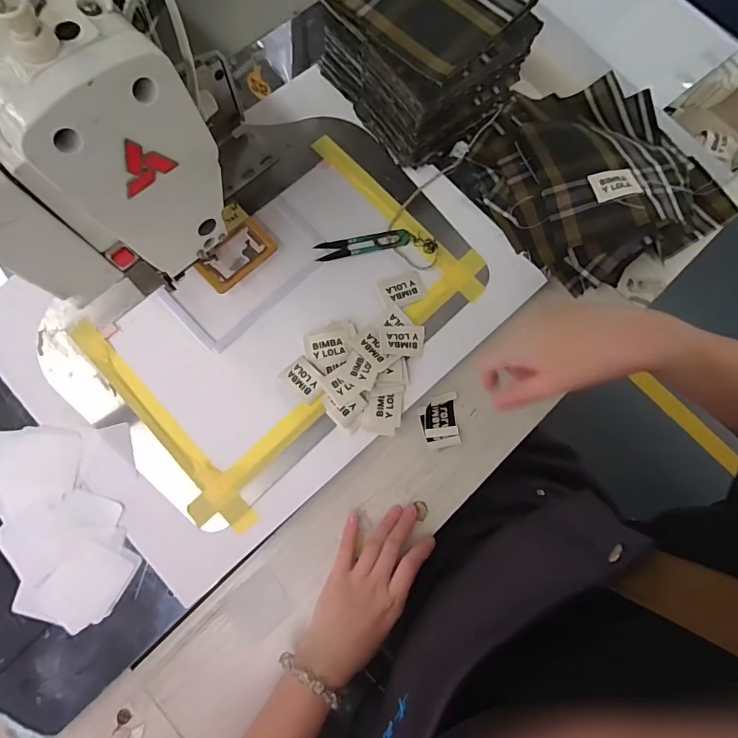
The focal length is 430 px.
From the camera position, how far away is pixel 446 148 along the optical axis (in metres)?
0.514

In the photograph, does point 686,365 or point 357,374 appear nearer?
point 686,365

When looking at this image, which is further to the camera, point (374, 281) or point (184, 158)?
point (374, 281)

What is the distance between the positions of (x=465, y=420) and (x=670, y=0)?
60.4 centimetres

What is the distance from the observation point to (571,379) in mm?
322

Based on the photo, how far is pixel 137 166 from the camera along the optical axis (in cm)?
26.7

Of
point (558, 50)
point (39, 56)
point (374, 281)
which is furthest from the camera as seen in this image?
point (558, 50)

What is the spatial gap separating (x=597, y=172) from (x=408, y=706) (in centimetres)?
52.7

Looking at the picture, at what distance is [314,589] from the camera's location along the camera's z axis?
1.386 feet

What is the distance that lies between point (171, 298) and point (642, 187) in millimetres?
520

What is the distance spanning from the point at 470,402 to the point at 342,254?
21.4 cm

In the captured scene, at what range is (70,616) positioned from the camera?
0.389 metres

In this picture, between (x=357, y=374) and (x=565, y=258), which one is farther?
(x=565, y=258)

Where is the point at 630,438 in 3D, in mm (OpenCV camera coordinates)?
(284, 76, 470)

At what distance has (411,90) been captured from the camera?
41.2cm

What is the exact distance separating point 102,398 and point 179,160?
0.267m

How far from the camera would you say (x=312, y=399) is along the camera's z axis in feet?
1.423

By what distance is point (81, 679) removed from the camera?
0.377m

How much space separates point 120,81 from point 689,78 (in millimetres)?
669

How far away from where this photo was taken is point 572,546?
0.272 meters

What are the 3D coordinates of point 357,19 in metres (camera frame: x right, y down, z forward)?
(-0.011, -0.333, 0.412)

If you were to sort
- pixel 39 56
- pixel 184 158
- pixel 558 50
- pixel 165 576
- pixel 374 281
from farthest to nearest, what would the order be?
pixel 558 50, pixel 374 281, pixel 165 576, pixel 184 158, pixel 39 56

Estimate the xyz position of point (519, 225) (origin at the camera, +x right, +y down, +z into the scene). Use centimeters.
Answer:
(17.1, -16.3, 49.1)
